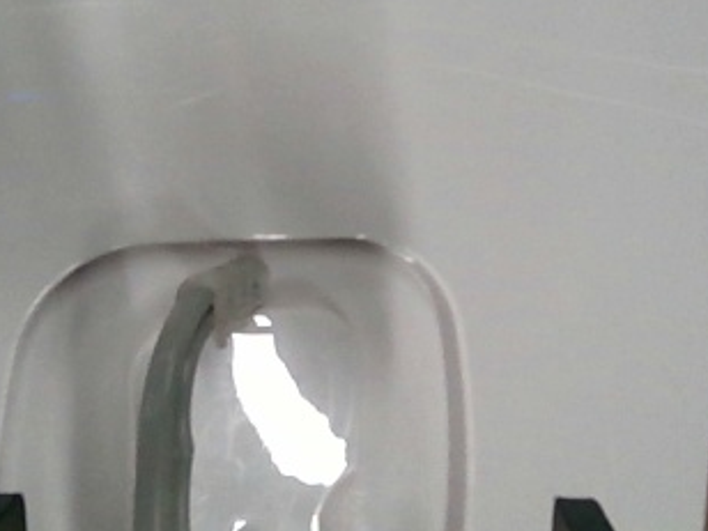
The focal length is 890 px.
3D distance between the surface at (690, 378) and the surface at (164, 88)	14.7 cm.
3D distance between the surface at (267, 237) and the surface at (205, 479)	5.3 cm.
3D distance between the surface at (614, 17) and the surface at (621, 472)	11.2 cm.
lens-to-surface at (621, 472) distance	22.6 cm.
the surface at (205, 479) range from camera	19.2 cm.
